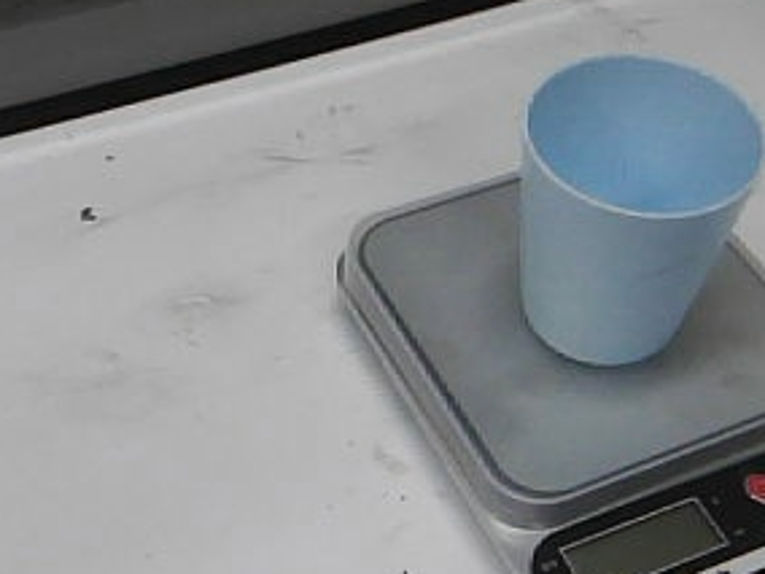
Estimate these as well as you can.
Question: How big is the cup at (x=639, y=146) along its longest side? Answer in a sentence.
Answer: A ruler laid along the cup at (x=639, y=146) would read about 9.9 cm.

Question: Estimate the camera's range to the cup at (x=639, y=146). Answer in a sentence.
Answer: The distance between the lens and the cup at (x=639, y=146) is 45.1 cm.

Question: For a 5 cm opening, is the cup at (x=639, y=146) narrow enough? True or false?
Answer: false

